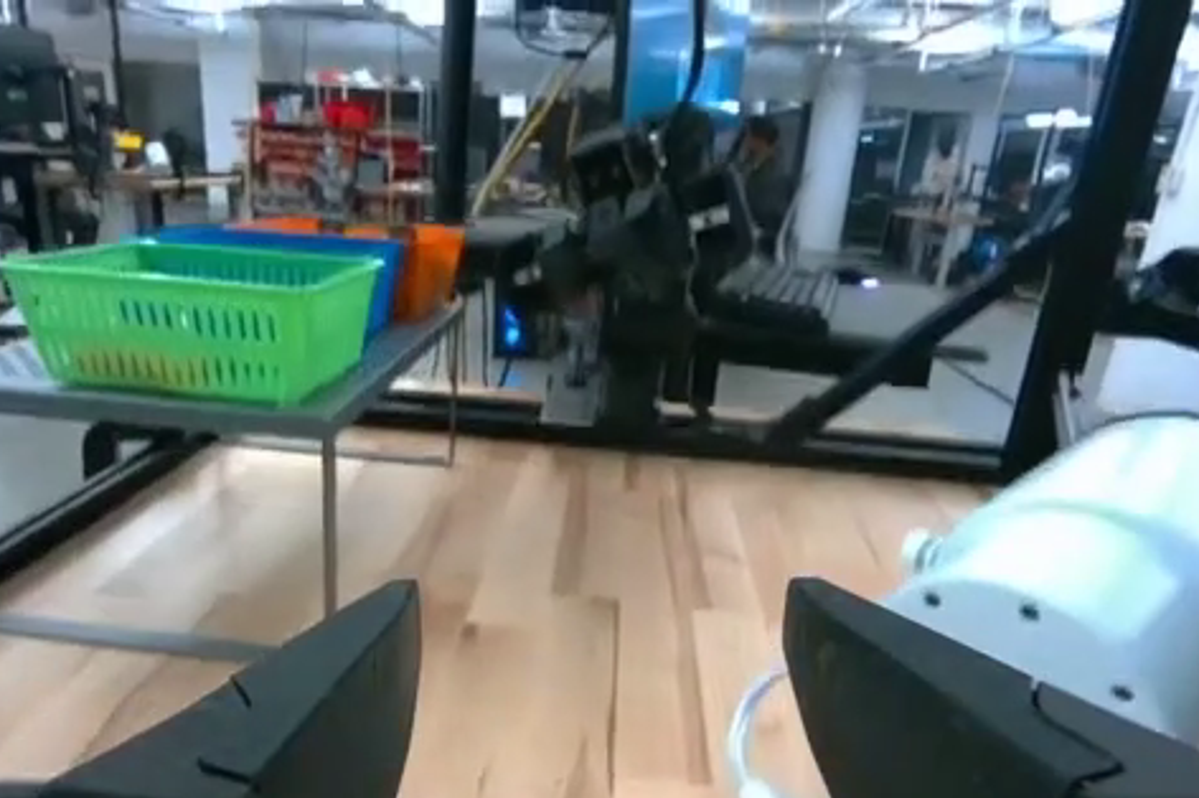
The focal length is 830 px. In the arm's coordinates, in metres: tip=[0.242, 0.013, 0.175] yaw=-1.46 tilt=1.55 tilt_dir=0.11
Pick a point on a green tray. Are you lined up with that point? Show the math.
Green tray: pixel (184, 318)
Spot straight below the gripper: below the picture
Error right in the picture ≈ -0.164 m
Error up in the picture ≈ 0.264 m
Picture right, in the arm's axes = (cos(yaw), sin(yaw)) = (cos(-1.46), sin(-1.46)) = (0.111, -0.994)
Picture up, in the arm's axes = (-sin(yaw), cos(yaw)) = (0.994, 0.111)
Move = error right * picture right + error up * picture up = -0.164 * (0.111, -0.994) + 0.264 * (0.994, 0.111) = (0.244, 0.192) m
Goal = tip + move = (0.242, 0.013) + (0.244, 0.192) = (0.486, 0.205) m
Length of the move = sqrt(0.244^2 + 0.192^2) = 0.310 m
Lined up (within 0.02 m)? 0.310 >= 0.02, so no
